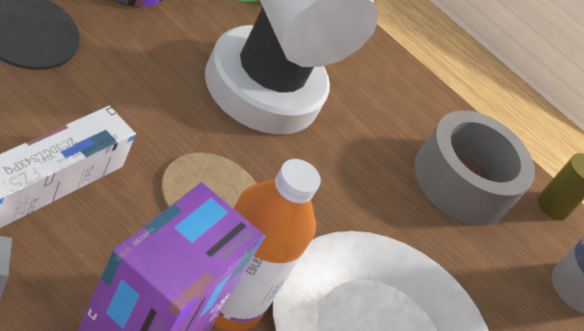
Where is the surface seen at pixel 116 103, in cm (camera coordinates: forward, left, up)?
(97.1, 15.9, 5.6)

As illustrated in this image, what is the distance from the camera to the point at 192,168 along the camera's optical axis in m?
0.949

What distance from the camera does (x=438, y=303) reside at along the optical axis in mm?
948

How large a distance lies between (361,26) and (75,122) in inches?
10.38

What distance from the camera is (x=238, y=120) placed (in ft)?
3.308

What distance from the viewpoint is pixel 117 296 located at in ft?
2.277

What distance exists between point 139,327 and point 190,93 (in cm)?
36.3

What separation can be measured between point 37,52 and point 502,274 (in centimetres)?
47.6

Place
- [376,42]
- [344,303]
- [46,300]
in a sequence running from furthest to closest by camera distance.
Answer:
1. [376,42]
2. [344,303]
3. [46,300]

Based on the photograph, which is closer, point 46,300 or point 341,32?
point 46,300

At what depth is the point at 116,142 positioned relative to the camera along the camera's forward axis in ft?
2.885

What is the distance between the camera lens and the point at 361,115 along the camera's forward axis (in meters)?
1.087

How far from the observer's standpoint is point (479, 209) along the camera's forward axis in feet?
3.371

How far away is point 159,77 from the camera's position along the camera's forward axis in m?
1.013

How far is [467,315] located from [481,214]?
0.125 m

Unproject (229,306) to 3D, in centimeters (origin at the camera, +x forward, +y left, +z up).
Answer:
(83.4, 4.8, -10.9)
